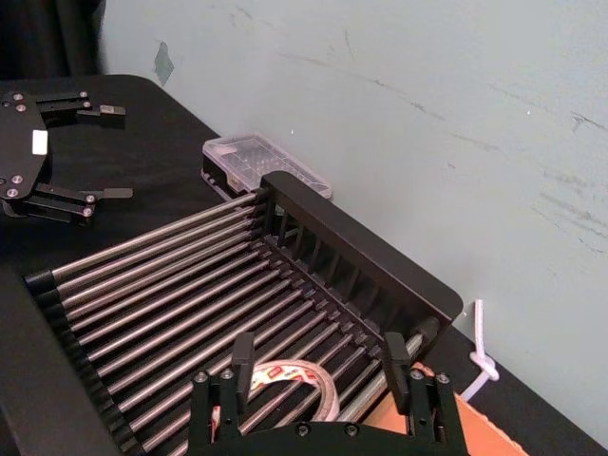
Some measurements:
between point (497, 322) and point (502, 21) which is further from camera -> Point (497, 322).
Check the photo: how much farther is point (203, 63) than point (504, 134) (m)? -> 0.292 metres.
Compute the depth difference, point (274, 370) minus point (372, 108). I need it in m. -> -0.108 metres.
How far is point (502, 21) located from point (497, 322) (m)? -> 0.260 metres.
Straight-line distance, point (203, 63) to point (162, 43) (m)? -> 0.141 metres.
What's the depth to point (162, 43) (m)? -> 0.668 metres.
